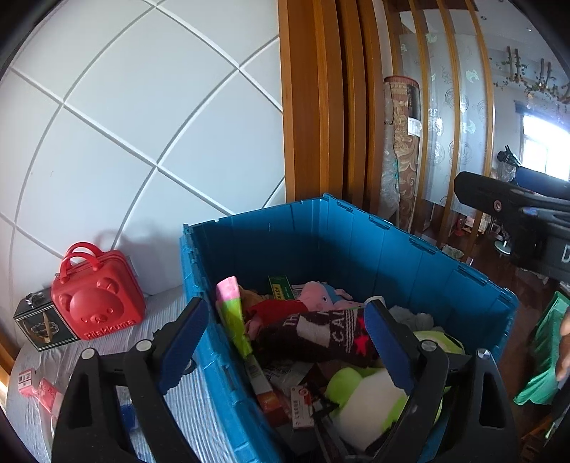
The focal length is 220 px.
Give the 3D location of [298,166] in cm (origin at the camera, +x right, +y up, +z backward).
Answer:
(4.4, 23.4, -67.3)

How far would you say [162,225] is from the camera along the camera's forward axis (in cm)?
60.0

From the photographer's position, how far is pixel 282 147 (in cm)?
65.2

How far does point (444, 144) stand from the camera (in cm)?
75.0

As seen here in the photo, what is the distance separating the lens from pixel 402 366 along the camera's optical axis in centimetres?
6.6

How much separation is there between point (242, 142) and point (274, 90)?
0.193 metres

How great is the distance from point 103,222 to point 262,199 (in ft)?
1.740

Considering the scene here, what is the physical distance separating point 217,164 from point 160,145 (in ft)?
0.597

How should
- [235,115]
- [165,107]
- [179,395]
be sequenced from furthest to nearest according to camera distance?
1. [235,115]
2. [165,107]
3. [179,395]

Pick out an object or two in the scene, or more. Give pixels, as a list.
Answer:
- red bear case [96,303]
- blue crate [356,235]
- black box [43,324]
- green bag [542,356]
- dark maroon cloth [321,337]

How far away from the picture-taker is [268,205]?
28.41 inches

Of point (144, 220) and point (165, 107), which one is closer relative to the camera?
point (165, 107)

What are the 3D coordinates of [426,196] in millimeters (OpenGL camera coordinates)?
(711, 216, -910)

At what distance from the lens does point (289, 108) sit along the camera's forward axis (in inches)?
22.91

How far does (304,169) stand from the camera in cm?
69.0

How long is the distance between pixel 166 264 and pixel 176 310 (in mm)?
158

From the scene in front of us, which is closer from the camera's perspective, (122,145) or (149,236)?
(122,145)

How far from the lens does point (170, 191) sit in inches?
22.43
